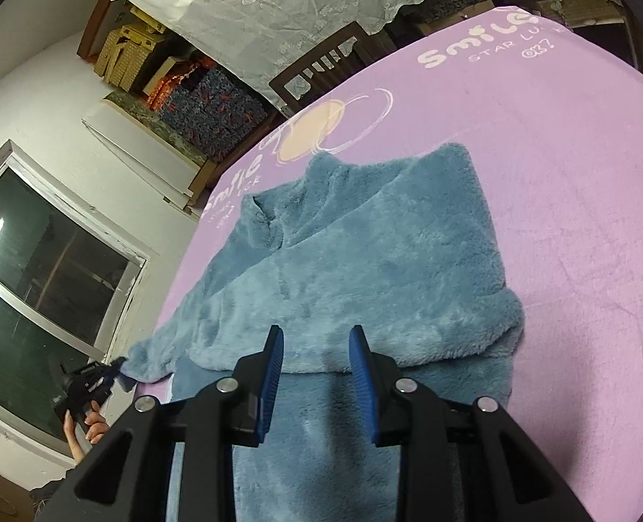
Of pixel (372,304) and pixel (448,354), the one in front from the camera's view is pixel (448,354).
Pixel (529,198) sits 137 mm from the camera.
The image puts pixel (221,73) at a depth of 1020 mm.
